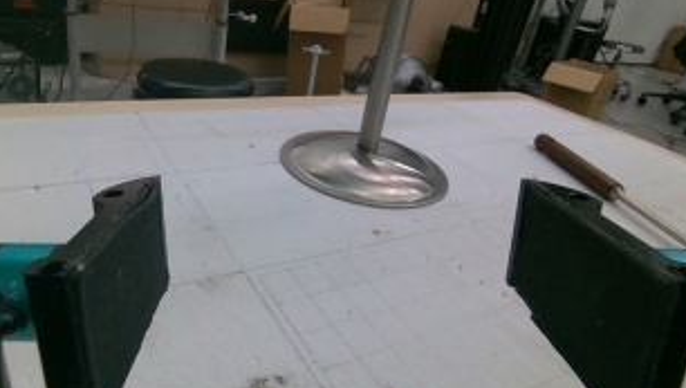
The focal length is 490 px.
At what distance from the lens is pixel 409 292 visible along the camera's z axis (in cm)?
29.0

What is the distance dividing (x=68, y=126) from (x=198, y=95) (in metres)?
0.831

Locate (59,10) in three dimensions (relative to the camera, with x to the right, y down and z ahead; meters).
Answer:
(-1.514, -0.984, 2.408)

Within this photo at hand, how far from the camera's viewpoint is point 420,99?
67.2 centimetres

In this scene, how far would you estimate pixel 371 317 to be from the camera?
0.263 m

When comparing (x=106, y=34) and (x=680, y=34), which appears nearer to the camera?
(x=106, y=34)

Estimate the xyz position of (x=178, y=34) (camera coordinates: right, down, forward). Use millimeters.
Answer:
(-689, -666, 1948)

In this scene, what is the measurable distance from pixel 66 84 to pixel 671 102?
163.49 inches

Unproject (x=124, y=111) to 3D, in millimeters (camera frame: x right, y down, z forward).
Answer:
(-212, -81, 449)

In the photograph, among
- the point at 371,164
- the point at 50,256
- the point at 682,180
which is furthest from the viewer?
the point at 682,180

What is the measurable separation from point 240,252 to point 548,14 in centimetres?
404.8

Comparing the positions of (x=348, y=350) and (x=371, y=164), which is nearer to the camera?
(x=348, y=350)

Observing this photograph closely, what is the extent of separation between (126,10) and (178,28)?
27.3cm

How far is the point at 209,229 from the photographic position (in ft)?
0.992

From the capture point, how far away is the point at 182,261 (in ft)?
0.886

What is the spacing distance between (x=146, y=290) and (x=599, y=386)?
7.6 cm

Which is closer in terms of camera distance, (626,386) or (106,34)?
(626,386)

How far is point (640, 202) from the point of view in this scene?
0.488 metres

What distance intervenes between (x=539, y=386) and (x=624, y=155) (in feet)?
1.507

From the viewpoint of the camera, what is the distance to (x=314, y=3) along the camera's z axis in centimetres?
233.1

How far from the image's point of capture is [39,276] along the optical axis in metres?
0.059

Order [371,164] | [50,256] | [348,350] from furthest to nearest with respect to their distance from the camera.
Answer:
[371,164]
[348,350]
[50,256]

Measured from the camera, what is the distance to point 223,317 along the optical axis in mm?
239
